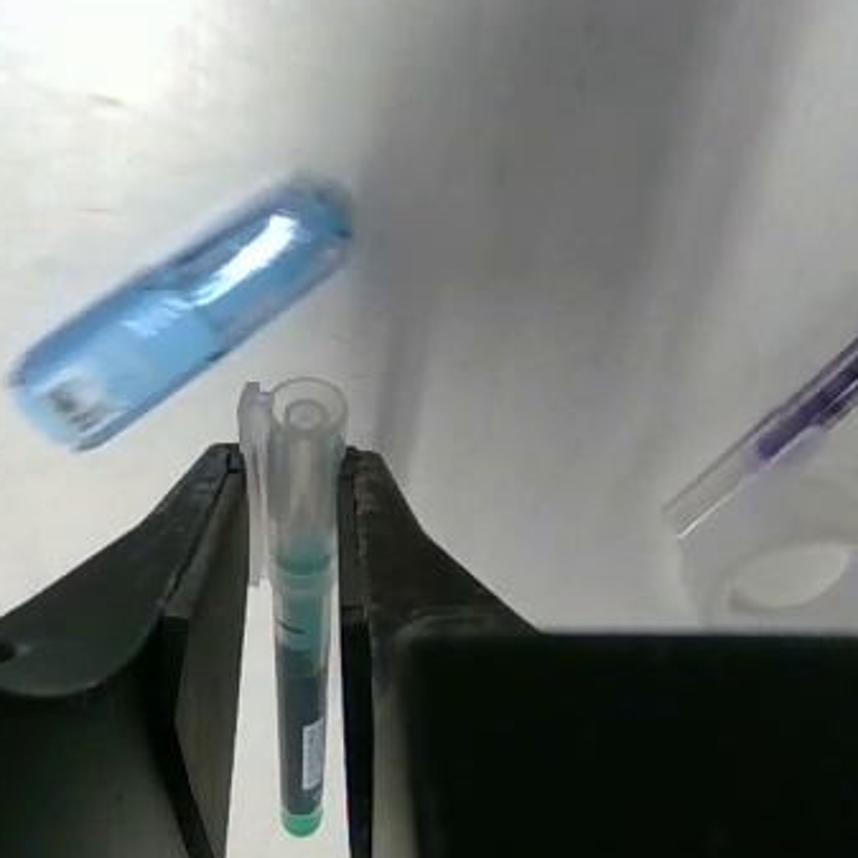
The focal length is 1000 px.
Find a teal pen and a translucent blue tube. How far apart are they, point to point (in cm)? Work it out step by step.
Teal pen: pixel (296, 709), depth ≈ 18.1 cm
Translucent blue tube: pixel (179, 314), depth ≈ 21.7 cm
Offset in the image plane ≈ 7.8 cm
Depth offset = 21.7 - 18.1 = 3.6 cm
Distance = sqrt(offset in the image plane^2 + depth offset^2) = sqrt(7.8^2 + 3.6^2) = 8.6 cm
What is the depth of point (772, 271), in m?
0.224
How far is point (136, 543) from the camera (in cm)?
10.4
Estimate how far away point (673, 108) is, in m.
0.207
